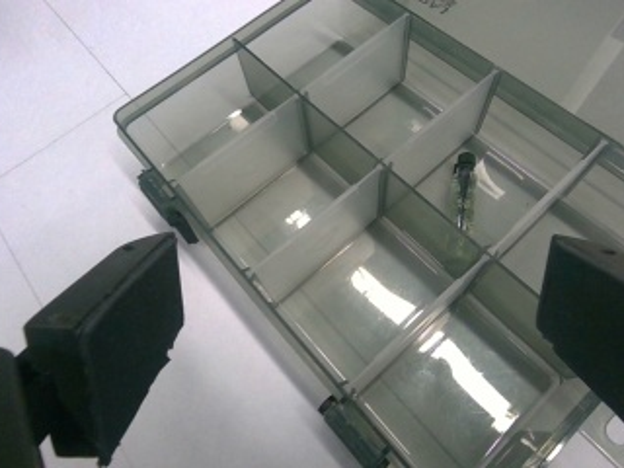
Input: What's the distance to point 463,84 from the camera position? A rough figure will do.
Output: 22 centimetres.
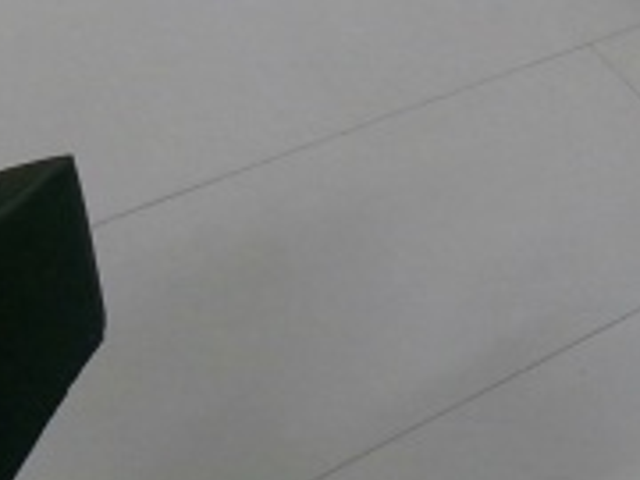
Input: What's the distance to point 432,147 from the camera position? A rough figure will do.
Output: 23 centimetres.
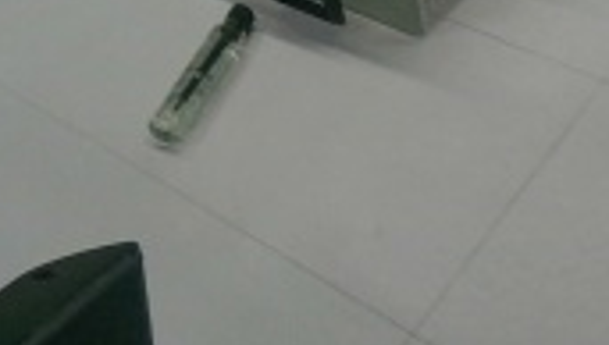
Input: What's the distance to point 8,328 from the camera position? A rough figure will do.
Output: 8 centimetres.
